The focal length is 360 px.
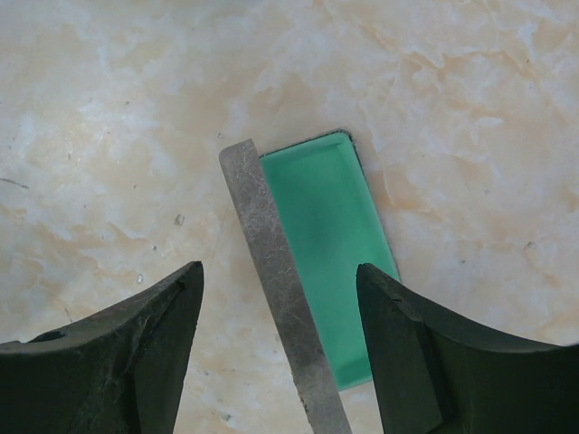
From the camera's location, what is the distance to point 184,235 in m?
0.234

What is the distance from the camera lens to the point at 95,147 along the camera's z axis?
228mm

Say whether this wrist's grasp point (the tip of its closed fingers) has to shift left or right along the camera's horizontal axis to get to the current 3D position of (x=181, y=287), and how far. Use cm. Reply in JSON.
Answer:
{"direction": "left", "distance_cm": 3.1}

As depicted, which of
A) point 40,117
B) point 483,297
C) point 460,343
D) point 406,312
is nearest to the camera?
point 460,343

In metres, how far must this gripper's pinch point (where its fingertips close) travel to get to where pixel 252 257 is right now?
0.014

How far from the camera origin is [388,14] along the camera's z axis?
234mm

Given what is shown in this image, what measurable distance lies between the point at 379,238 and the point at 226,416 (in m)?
0.162

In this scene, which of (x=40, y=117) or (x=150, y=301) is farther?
(x=40, y=117)

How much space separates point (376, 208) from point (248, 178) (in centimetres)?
11.7

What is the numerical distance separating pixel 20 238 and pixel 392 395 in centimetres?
24.5

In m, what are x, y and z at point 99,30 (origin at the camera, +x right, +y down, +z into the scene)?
(-0.122, -0.122, 0.224)

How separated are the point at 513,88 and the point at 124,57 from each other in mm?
261

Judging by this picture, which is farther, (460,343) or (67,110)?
(67,110)

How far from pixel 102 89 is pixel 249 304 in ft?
0.557

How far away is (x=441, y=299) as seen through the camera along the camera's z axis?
247 millimetres

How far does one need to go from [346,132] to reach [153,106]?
12.7cm

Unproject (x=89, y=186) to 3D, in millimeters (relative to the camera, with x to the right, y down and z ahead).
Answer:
(-131, -22, 229)

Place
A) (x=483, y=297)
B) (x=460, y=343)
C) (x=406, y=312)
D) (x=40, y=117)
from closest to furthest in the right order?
1. (x=460, y=343)
2. (x=406, y=312)
3. (x=40, y=117)
4. (x=483, y=297)

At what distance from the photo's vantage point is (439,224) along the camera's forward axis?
0.801ft

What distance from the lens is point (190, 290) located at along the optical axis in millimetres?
126

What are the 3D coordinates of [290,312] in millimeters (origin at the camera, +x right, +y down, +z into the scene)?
(1, 41, 156)

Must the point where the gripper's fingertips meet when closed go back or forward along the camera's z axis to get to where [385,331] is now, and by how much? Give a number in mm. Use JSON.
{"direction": "back", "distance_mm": 43}

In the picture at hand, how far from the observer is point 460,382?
62 mm

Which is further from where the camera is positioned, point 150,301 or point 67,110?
point 67,110

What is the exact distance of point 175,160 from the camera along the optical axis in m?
0.231

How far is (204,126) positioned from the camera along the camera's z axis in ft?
0.759

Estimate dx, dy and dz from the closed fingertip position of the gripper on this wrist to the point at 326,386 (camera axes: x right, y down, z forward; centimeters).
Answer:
(2.0, 5.5, 1.0)
